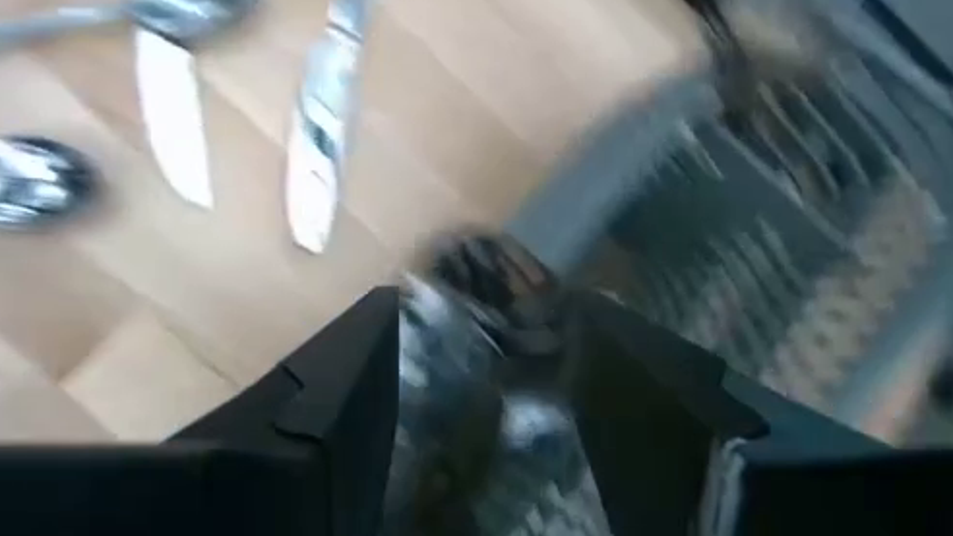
Input: How far must I translate sideways so my jaws align with the spoon at <18, 180>? Roughly is fine. Reply in plain English.
Output: 18 centimetres to the left or so.
Input: Do I correct left or right to get aligned with the knife at <324, 103>? Reply in plain English.
Output: I'd say left.
Input: Robot self-check: advance 6.8 centimetres in gripper direction; still short of the spoon at <18, 180>? True or false?
Output: True
Input: After going 9 centimetres forward, am I still short of the knife at <324, 103>? True or false?
Output: True
